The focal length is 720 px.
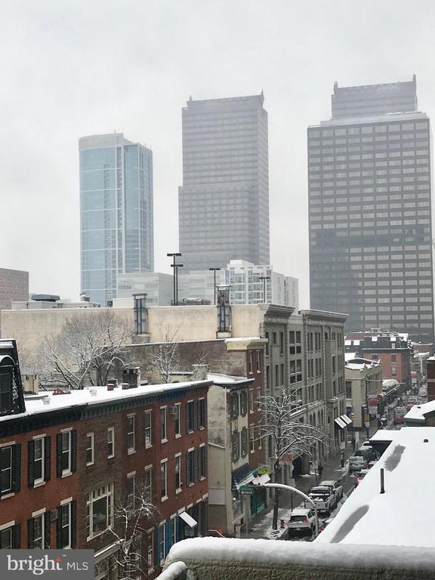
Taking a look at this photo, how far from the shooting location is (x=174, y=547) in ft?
24.4

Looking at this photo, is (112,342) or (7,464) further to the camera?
(112,342)

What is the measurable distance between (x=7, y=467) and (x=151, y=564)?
1412 centimetres

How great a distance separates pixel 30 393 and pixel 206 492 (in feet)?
50.9

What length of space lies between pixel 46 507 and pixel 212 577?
2503 cm

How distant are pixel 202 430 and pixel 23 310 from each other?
3575cm

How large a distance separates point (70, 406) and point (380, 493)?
13.7 meters

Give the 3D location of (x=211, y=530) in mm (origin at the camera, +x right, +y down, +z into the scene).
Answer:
(-392, 16635, 49719)

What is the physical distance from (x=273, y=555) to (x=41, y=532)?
82.4 ft

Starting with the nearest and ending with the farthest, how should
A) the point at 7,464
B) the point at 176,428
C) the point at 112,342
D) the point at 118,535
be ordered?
1. the point at 7,464
2. the point at 118,535
3. the point at 176,428
4. the point at 112,342

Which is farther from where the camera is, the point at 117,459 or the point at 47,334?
the point at 47,334

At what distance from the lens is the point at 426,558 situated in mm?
6594

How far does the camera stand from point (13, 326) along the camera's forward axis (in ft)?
255

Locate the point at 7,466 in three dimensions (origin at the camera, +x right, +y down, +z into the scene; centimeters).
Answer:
(-818, 688, 2806)

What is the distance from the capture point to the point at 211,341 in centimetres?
6419

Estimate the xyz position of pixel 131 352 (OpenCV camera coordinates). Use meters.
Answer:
(-7.59, 5.52, 63.66)

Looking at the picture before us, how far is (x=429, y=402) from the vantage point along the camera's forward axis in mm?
74688

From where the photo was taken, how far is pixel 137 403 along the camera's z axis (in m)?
39.3

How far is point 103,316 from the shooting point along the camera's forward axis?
254 feet

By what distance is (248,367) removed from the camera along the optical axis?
6425 centimetres

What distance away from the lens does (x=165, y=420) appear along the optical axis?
142 feet

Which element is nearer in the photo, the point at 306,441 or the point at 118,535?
the point at 118,535

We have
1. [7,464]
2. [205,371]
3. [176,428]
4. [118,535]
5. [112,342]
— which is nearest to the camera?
[7,464]
